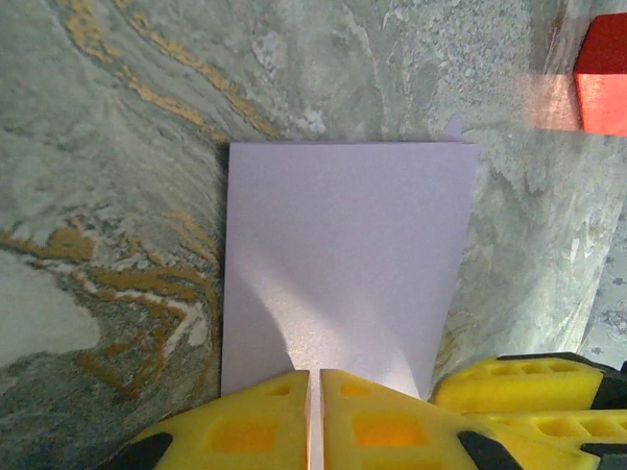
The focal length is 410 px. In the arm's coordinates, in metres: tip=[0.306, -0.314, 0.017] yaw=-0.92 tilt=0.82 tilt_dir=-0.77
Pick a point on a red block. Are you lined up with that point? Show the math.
Red block: at (606, 60)
Where the gripper would land, going straight down: (301, 385)
Gap right in the picture ≈ 0.179 m
Gap up in the picture ≈ 0.078 m
Picture right, in the arm's axes = (cos(yaw), sin(yaw)) = (cos(-0.92), sin(-0.92)) = (0.606, -0.796)
Picture up, in the arm's axes = (-sin(yaw), cos(yaw)) = (0.796, 0.606)
Move = gap right · picture right + gap up · picture up = 0.179 · (0.606, -0.796) + 0.078 · (0.796, 0.606) = (0.171, -0.095) m
New position = tip + move = (0.306, -0.314) + (0.171, -0.095) = (0.477, -0.409) m
Distance to move = √(0.171² + (-0.095)²) = 0.196 m
Lined up (within 0.02 m)? 0.196 ≥ 0.02, so no
